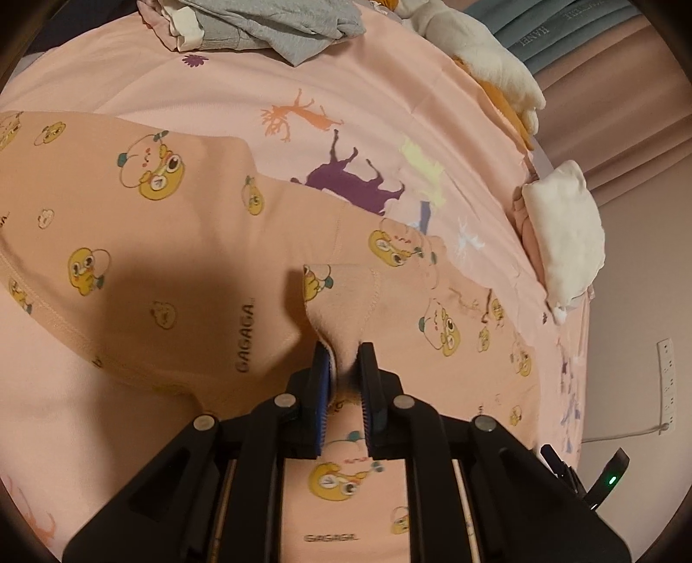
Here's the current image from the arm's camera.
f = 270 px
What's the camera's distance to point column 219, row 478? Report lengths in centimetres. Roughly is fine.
5 centimetres.
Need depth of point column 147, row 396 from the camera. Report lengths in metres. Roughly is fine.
0.08 metres.
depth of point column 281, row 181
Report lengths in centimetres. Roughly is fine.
16 centimetres.
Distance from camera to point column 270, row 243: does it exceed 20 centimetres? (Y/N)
N.
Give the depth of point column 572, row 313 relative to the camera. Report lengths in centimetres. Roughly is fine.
51 centimetres.
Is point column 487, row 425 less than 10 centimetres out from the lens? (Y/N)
Y.
